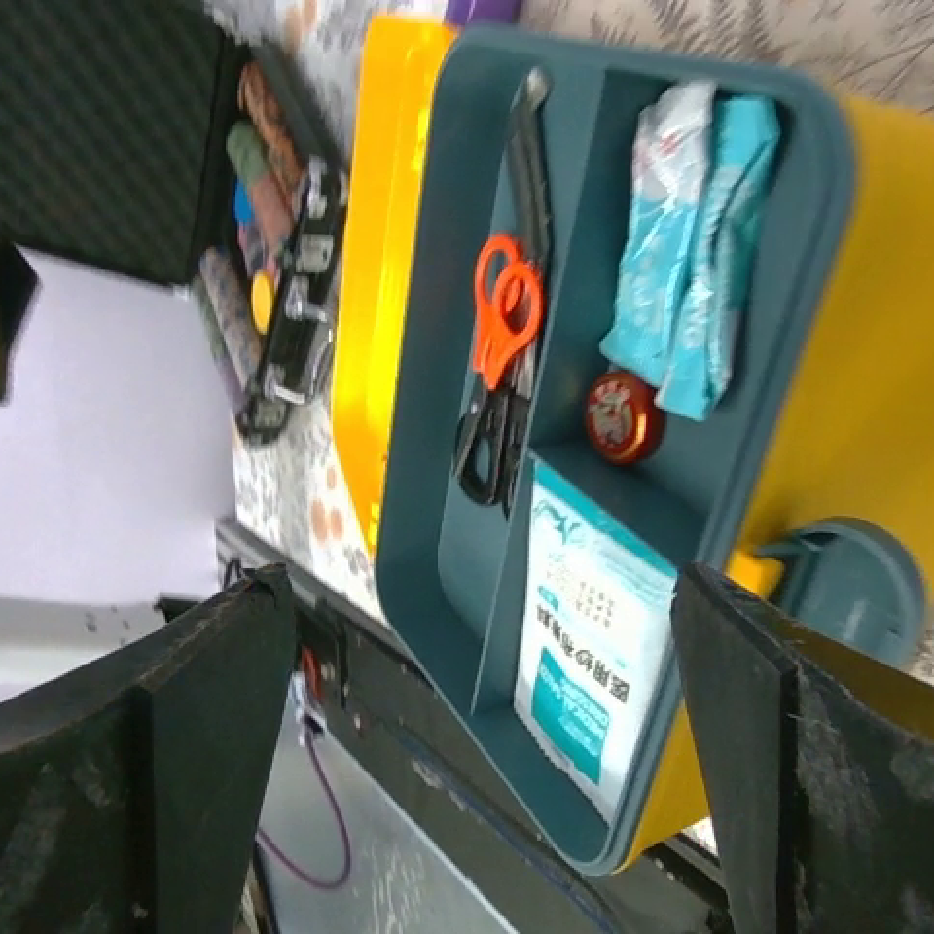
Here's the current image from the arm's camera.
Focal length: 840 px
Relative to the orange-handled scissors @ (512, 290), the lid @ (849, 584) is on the right in the image.
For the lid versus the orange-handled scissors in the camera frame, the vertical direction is down.
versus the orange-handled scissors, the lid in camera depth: closer
